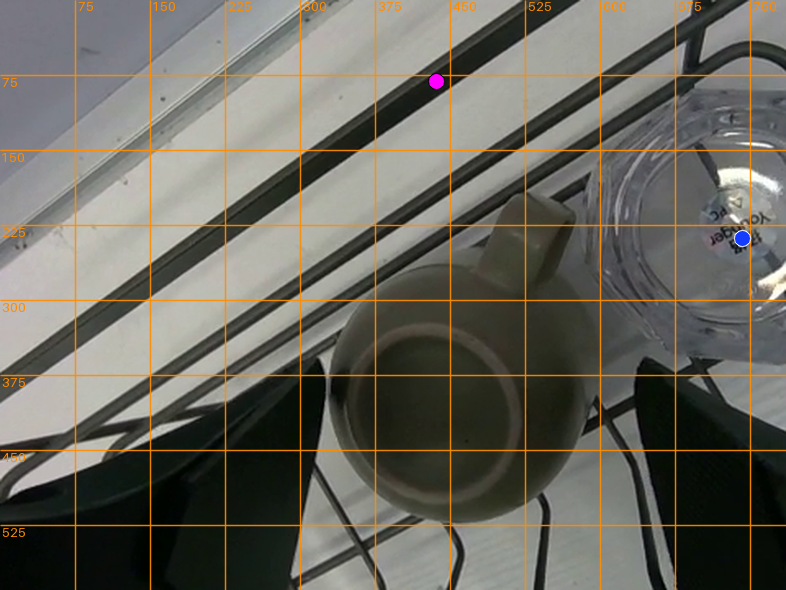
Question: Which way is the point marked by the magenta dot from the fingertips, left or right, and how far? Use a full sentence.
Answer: The lateral shift required before the jaws line up with the point marked by the magenta dot is 0.6cm left.

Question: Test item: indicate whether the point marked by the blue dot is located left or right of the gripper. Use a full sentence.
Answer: To bring the tool in line with the point marked by the blue dot, nudge it right.

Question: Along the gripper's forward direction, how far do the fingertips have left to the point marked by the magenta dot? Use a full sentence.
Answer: Only counting the approach direction, the point marked by the magenta dot is forward of the fingertip plane by 1.0cm.

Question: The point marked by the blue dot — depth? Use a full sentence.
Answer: The point marked by the blue dot sits 10.9cm from the camera.

